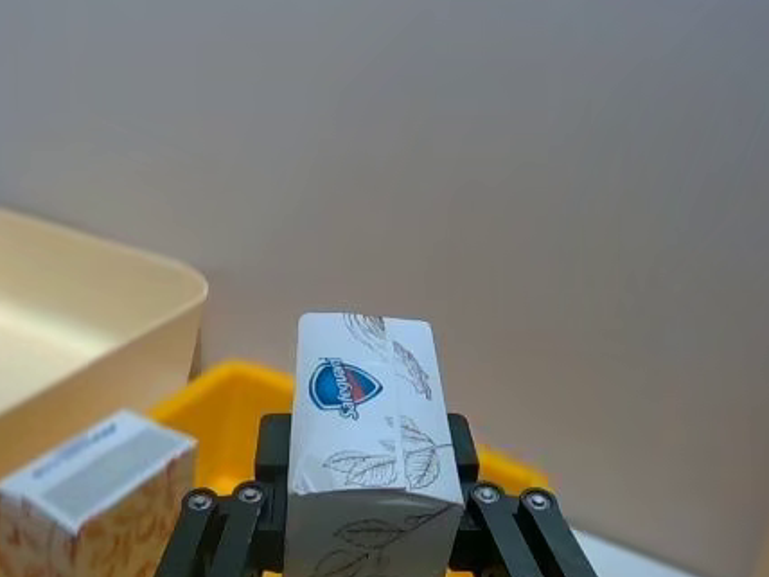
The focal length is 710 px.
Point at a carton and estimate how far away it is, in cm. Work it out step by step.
Location: (376, 493)
Opposite edges: (291, 450), (450, 457)
Apparent size = sqrt((450 - 291)**2 + (457 - 450)**2) = 159 px
True size ~ 3.3 cm
Distance from the camera = focal length * true size / apparent size = 710 * 3.3 / 159 = 14.7 cm
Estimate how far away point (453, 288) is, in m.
0.42
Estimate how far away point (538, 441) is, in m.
0.42
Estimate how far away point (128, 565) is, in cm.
23.1
